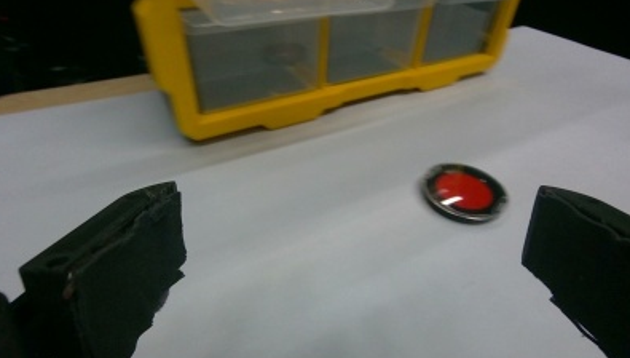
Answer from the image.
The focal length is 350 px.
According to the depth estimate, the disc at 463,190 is 256 mm from the camera.
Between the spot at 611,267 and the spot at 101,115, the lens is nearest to the spot at 611,267.
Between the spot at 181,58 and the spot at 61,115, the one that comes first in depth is the spot at 181,58.
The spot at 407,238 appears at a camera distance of 228 mm.
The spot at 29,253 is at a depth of 209 mm.
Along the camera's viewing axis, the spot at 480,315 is 188 mm out.
